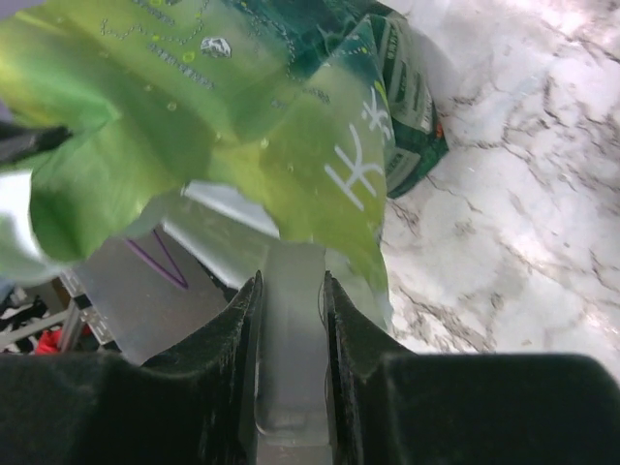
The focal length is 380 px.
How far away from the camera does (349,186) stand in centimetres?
16.3

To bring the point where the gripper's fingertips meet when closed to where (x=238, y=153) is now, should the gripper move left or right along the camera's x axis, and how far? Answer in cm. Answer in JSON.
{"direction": "left", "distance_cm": 2.1}

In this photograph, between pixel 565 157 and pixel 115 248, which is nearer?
pixel 565 157

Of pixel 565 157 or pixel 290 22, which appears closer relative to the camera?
pixel 290 22

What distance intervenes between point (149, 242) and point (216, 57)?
454 mm

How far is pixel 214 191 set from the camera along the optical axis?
0.434ft

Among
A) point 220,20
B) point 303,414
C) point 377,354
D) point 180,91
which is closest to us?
point 377,354

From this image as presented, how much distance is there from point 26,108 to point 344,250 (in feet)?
0.466

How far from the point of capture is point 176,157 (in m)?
0.132

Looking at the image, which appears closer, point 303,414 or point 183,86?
point 303,414

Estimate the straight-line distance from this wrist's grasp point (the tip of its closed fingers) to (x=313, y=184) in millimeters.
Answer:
40

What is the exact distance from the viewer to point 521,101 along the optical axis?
24.7 cm

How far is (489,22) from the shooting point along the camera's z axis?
9.66 inches

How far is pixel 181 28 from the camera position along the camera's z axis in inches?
6.77

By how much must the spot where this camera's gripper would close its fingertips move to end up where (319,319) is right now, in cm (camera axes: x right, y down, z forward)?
(0.8, 0.7, -2.9)

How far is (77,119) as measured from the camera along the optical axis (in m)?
0.142

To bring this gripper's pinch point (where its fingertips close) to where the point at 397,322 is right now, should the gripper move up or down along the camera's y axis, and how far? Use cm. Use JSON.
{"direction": "down", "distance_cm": 6.2}

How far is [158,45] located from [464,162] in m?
0.215

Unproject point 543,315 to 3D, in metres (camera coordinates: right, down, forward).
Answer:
(0.170, 0.060, 0.277)

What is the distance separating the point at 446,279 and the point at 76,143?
0.275 metres

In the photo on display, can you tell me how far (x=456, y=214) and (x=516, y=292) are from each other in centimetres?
7.3

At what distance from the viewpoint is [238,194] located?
13.6 cm

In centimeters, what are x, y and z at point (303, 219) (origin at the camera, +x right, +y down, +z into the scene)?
(-0.3, -0.6, 14.6)

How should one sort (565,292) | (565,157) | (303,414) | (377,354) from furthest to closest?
(565,292) > (565,157) > (303,414) > (377,354)

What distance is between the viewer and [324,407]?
0.104 metres

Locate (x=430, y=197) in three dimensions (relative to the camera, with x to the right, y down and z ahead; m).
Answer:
(0.094, -0.030, 0.302)

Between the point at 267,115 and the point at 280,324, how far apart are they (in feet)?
0.280
